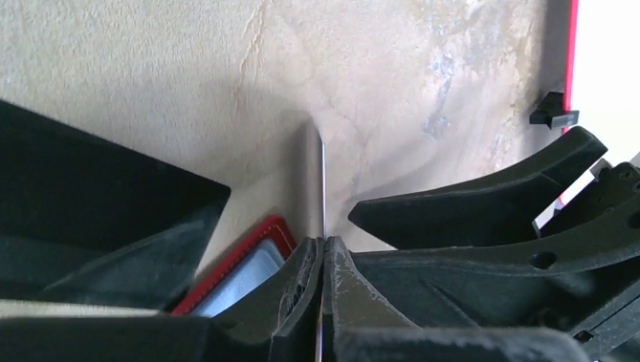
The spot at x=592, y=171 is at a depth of 18.3 cm.
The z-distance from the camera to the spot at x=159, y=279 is 15.7 cm.
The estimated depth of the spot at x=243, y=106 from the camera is 16.2 cm.
